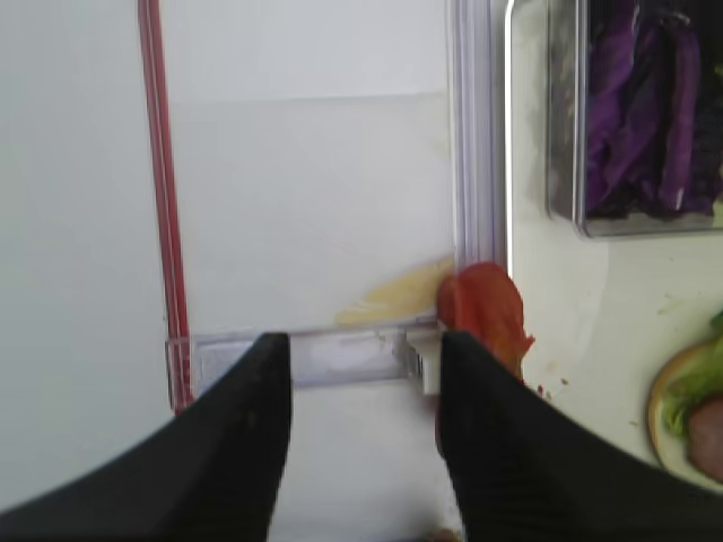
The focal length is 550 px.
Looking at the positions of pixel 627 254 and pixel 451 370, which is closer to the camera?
pixel 451 370

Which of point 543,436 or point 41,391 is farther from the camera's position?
point 41,391

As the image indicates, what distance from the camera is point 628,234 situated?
0.960ft

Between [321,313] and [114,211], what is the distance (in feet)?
0.411

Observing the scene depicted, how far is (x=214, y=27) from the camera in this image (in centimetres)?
29.3

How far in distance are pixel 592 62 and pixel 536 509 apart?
0.272m

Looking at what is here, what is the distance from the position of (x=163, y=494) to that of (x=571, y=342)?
31.1 cm

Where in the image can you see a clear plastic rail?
[301,356]

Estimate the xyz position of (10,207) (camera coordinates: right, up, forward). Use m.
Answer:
(-0.186, 0.020, 0.295)

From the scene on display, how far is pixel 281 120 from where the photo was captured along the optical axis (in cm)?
30.3

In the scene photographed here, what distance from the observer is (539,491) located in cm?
6.2

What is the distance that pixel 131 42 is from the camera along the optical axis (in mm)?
290

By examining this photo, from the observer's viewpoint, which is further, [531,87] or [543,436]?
[531,87]

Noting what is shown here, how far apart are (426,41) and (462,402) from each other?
0.817ft

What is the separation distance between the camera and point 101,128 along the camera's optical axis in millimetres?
294

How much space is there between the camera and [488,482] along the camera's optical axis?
85 mm

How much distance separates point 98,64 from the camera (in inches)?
11.43

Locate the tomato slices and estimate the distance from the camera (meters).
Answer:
(482, 316), 0.285 meters

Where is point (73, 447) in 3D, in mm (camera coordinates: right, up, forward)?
(-163, -114, 315)
